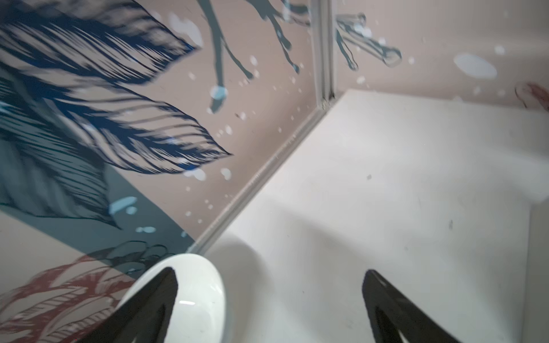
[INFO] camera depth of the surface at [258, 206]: 0.305 metres.
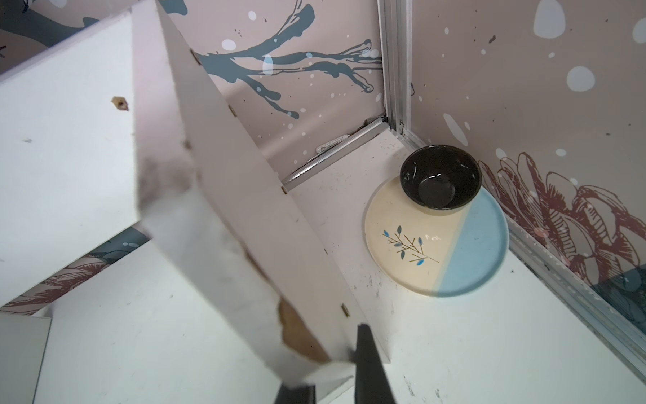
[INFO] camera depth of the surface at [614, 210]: 0.259 metres.
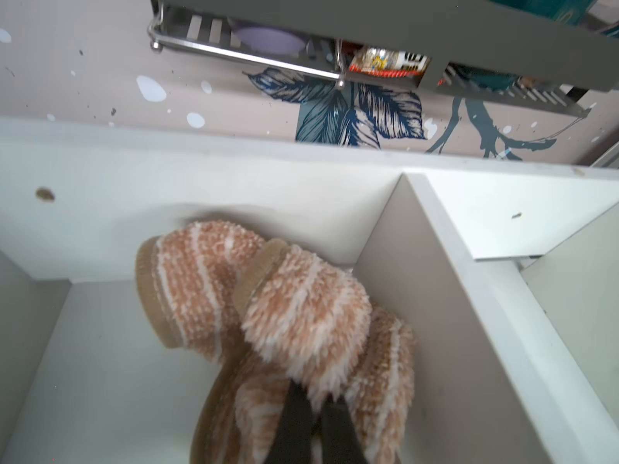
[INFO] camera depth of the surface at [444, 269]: 0.096 metres.
